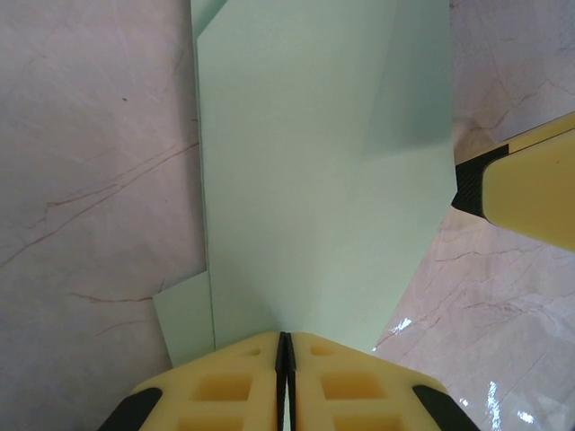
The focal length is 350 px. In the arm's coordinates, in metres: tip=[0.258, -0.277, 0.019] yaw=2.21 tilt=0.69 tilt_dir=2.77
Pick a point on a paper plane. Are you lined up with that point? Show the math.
Paper plane: pixel (314, 180)
Where the gripper would land if lowered vertically: (278, 345)
Gap right in the image ≈ 0.011 m
Gap up in the image ≈ 0.044 m
Image right, in the arm's axes = (cos(yaw), sin(yaw)) = (cos(2.21), sin(2.21)) = (-0.597, 0.803)
Image up, in the arm's axes = (-sin(yaw), cos(yaw)) = (-0.803, -0.597)
Move = gap right * image right + gap up * image up = 0.011 * (-0.597, 0.803) + 0.044 * (-0.803, -0.597) = (-0.042, -0.017) m
Target = tip + move = (0.258, -0.277) + (-0.042, -0.017) = (0.216, -0.294) m
Distance to move = sqrt((-0.042)^2 + (-0.017)^2) = 0.045 m
Lined up (within 0.02 m)? 0.045 >= 0.02, so no
